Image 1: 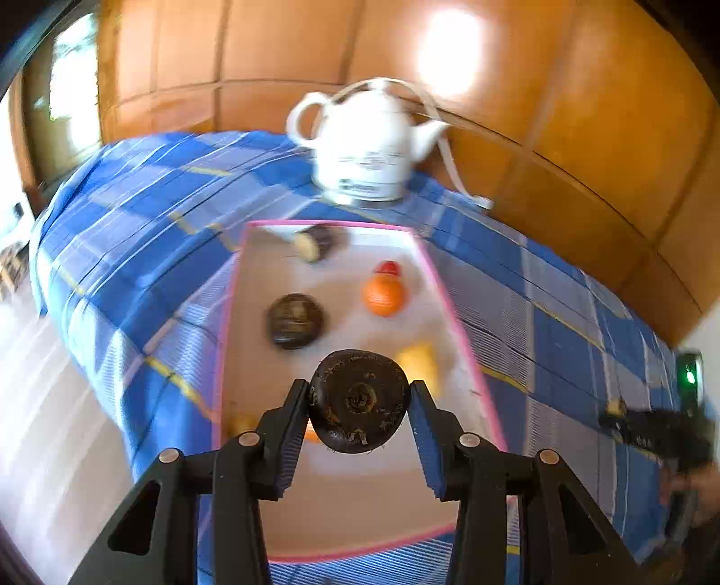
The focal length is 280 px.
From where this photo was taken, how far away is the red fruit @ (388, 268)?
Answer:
26.9 cm
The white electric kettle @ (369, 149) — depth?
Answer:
32.2 cm
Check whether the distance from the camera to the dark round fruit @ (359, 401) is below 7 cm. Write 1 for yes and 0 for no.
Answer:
0
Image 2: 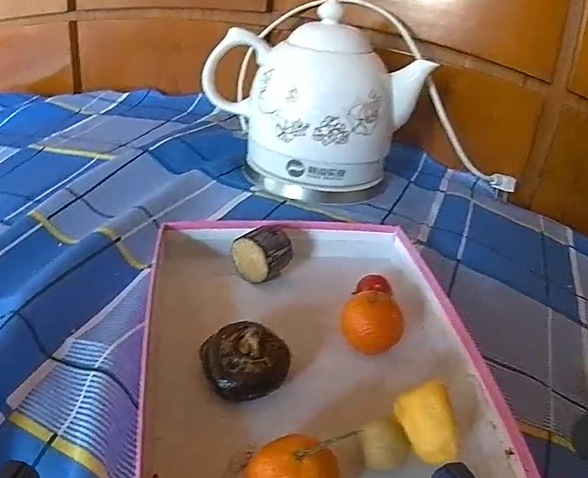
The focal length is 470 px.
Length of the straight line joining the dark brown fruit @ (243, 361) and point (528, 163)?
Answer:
49.2 cm
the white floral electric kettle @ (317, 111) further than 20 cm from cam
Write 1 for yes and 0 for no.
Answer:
1
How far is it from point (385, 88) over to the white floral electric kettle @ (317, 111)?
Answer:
7.8 cm
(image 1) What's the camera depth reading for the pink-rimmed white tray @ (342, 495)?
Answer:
15.2 cm
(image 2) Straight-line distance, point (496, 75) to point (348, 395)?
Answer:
46.6 cm
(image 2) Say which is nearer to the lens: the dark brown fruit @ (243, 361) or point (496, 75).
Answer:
The dark brown fruit @ (243, 361)
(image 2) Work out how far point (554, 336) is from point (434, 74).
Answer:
36.0 cm
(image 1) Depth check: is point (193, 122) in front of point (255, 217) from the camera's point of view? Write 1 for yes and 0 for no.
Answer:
0
